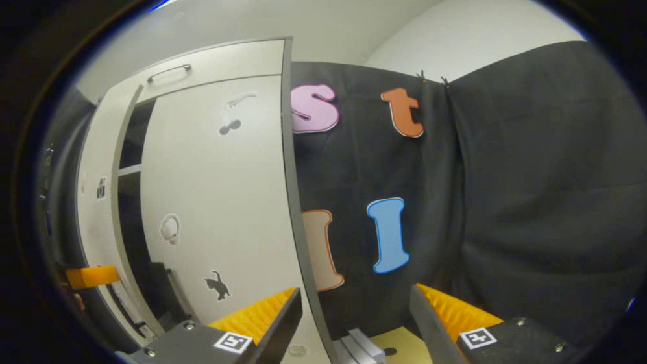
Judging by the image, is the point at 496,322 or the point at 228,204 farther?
the point at 228,204

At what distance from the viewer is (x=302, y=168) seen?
25.02 inches

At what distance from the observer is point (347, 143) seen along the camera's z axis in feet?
2.208

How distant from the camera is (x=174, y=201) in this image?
242 millimetres

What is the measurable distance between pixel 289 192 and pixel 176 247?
0.192m

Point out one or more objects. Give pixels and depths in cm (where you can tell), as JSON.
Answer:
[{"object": "bar handle", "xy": [167, 72]}, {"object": "shoe cabinet", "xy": [229, 63], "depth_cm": 31.0}]

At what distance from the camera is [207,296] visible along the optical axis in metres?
0.226

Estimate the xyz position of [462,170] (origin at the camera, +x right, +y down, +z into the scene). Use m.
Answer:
(0.544, -0.067, 0.700)

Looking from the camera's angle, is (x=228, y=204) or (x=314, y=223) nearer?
(x=228, y=204)

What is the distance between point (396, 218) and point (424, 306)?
23.19 inches

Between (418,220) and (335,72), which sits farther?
(335,72)

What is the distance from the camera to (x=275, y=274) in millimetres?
259

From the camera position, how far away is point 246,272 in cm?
25.0

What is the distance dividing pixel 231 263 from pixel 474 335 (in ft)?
0.922

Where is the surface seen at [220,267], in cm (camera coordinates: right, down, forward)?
(-14.7, 12.7, 24.2)

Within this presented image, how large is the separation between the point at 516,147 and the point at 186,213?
88.5 cm

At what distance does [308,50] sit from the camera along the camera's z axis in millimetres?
1916

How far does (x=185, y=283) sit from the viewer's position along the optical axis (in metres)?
0.221
